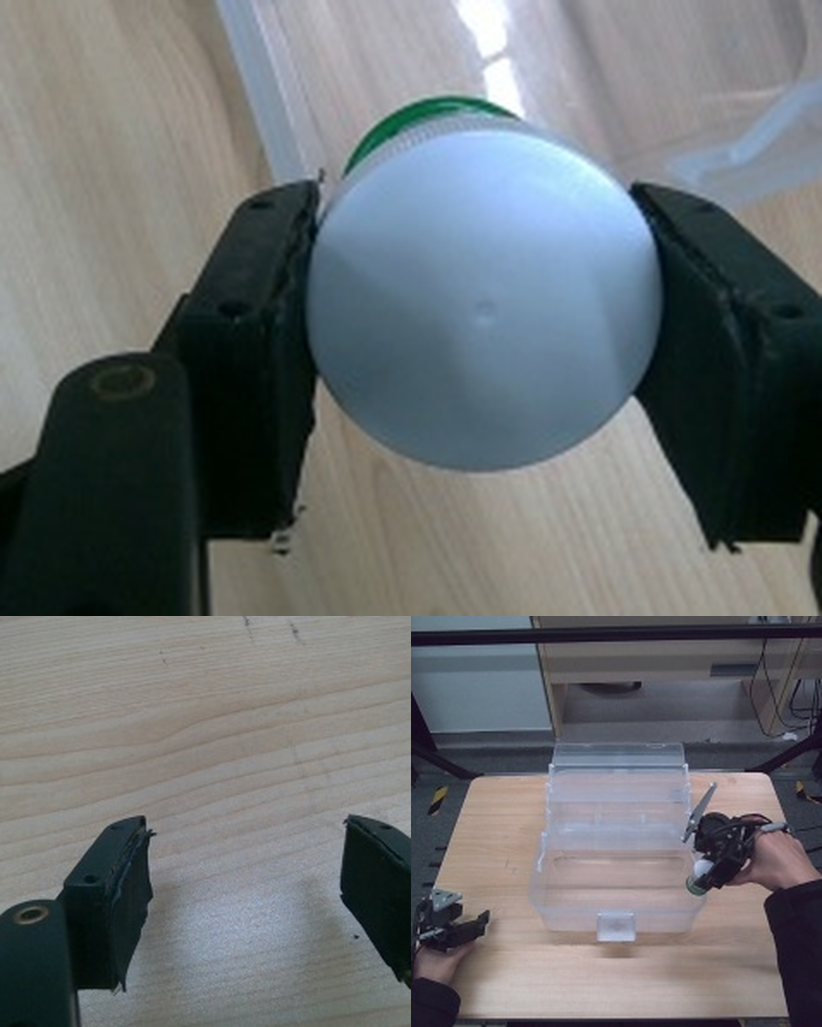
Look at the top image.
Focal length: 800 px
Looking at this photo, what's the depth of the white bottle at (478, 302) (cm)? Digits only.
8.7
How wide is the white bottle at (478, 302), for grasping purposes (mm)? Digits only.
39
